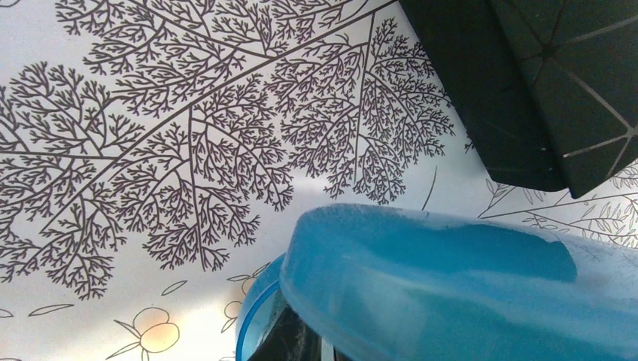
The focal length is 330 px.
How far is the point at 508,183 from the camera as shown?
113 mm

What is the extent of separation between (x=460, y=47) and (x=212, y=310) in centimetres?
10.7

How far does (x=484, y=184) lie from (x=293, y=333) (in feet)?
0.311

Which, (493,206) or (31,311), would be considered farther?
(493,206)

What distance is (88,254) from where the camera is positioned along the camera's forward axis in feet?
0.286

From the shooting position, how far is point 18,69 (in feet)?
0.249

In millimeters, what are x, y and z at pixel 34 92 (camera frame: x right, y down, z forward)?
(-69, -21, 78)

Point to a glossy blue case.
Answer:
(466,286)

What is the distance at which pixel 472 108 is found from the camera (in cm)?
10.3

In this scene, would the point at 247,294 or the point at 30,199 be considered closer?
the point at 30,199

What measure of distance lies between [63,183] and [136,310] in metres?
0.040

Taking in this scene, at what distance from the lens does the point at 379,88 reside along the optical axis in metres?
0.104

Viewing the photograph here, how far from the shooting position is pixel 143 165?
0.287 feet

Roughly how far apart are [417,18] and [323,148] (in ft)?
0.158

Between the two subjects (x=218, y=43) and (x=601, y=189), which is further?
(x=601, y=189)

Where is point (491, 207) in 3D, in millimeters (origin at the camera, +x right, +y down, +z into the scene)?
(67, 11, 126)

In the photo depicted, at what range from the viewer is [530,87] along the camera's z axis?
8.0cm

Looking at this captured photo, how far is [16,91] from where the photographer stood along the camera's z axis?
77 millimetres
